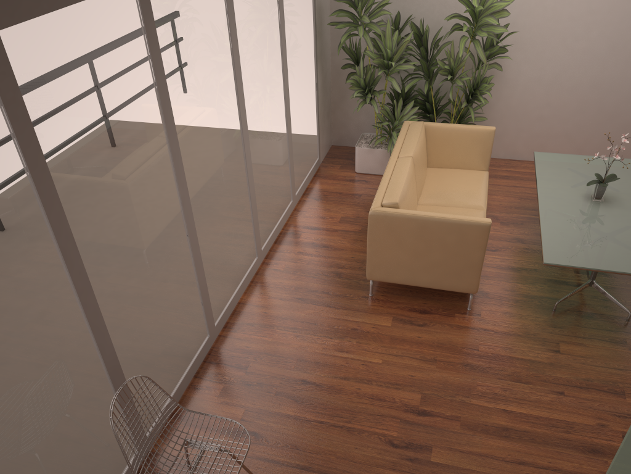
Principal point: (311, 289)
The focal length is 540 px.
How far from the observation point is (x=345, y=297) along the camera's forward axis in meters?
4.45

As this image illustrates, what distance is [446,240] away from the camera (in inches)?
155

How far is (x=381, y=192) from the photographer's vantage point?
4.17 m

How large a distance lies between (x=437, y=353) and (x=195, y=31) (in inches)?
103

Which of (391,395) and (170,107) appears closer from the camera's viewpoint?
(170,107)

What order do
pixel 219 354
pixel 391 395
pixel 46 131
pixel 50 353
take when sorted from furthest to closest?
pixel 219 354 > pixel 391 395 > pixel 50 353 > pixel 46 131

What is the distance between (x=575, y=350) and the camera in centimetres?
388

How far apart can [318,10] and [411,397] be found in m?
4.03

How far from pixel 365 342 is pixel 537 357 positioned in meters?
1.21

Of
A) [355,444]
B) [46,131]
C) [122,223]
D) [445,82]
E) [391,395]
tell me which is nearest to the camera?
[46,131]

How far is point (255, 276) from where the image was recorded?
4723 millimetres

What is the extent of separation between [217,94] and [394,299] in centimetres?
205

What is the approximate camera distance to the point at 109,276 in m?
2.70

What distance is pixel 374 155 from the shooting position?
6003 millimetres

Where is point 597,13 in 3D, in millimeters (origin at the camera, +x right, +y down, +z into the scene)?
(2756, -2661, 5241)

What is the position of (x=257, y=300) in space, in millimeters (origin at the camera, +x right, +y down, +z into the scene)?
(-445, 90, 4457)

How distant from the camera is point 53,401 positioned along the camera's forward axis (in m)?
2.43

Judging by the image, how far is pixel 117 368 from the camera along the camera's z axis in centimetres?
286

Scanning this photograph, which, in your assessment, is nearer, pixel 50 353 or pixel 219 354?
pixel 50 353

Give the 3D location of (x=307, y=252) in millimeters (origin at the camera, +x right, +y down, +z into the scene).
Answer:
(-34, -346, 4984)

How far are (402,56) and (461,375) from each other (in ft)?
12.0

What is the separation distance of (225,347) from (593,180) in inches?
126

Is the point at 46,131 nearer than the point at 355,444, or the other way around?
the point at 46,131
